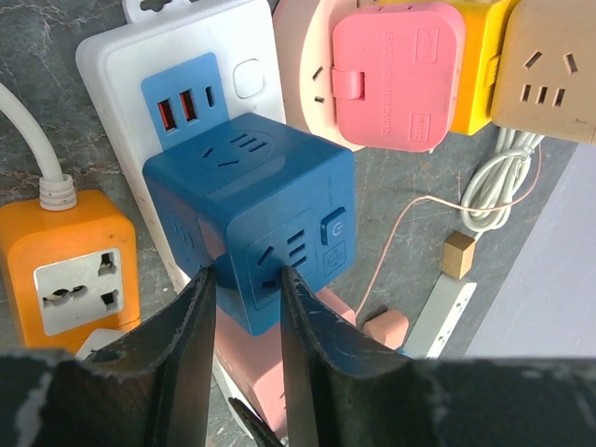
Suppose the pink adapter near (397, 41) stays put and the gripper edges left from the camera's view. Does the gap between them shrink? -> no
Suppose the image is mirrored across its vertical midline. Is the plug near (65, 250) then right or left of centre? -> right
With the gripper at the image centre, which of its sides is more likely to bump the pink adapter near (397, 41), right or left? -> right
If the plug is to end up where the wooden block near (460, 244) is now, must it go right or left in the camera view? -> right
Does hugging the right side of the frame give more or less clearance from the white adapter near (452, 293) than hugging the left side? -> less
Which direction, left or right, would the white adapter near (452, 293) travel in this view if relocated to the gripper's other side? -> left
